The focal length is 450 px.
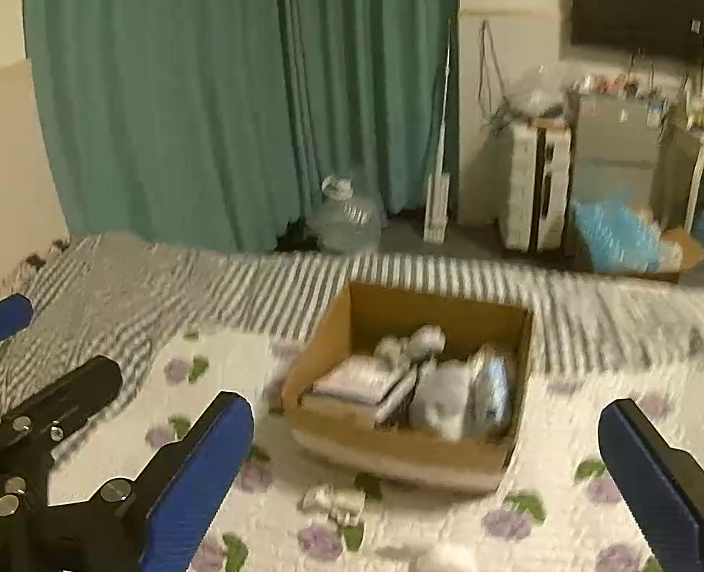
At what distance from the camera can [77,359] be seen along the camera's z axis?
0.58 meters

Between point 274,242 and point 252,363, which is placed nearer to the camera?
point 252,363

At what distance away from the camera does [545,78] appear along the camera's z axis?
1.73 metres

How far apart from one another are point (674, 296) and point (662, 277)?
3.377 feet

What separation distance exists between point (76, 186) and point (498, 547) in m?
1.26

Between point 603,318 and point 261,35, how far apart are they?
6.496 feet

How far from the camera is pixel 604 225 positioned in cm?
147.4

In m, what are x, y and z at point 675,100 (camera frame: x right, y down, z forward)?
(1.571, -0.933, 1.646)

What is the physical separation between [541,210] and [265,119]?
1373 millimetres

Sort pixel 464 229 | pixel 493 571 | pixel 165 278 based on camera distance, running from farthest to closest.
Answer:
pixel 464 229 > pixel 165 278 > pixel 493 571

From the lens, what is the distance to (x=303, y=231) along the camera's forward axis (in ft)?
7.45

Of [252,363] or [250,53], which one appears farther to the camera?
[250,53]

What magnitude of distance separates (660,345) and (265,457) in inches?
20.36

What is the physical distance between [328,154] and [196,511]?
244.8 centimetres

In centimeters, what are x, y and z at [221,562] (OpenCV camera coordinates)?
(-14.0, 27.1, 36.9)

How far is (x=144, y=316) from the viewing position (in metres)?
0.68

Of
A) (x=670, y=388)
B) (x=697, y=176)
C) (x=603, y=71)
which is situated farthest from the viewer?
(x=603, y=71)

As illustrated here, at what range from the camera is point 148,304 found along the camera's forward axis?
721mm

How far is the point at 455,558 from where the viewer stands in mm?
324

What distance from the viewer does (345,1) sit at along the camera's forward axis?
6.459 ft

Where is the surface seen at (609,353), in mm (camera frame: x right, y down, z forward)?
(331, 92, 507)

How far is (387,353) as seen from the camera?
50.6 centimetres

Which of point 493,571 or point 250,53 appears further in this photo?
point 250,53
